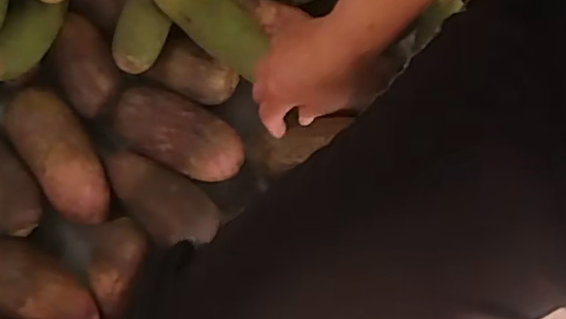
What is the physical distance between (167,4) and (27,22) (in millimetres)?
148

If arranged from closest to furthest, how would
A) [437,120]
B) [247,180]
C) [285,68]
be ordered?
[437,120]
[285,68]
[247,180]

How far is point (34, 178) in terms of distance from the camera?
0.633 meters

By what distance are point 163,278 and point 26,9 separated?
1.468ft

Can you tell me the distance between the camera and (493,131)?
1.206 feet

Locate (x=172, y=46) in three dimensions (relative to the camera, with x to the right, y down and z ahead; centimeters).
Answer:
(-12.6, -12.9, 67.4)

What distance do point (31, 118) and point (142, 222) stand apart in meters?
0.164

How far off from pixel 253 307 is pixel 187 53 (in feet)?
1.481

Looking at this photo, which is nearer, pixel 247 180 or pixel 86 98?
pixel 86 98

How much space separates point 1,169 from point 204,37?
0.859 ft

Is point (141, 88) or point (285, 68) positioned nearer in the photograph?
point (285, 68)

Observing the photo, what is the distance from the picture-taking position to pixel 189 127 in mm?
639

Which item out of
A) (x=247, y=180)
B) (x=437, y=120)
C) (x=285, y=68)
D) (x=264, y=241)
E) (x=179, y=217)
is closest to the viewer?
(x=264, y=241)

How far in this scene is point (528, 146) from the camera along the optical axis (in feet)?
1.182

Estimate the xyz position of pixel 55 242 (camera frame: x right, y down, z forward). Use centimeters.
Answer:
(-25.3, 9.2, 64.8)

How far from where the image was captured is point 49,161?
0.621 m

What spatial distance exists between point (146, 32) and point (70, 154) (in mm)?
157

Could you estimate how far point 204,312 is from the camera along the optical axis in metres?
0.260

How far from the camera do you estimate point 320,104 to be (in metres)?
0.490

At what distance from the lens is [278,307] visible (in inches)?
10.40

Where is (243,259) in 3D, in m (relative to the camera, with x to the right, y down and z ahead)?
(-0.018, 0.046, 0.275)

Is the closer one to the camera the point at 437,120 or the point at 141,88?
the point at 437,120

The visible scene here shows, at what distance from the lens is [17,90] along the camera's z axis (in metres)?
0.674
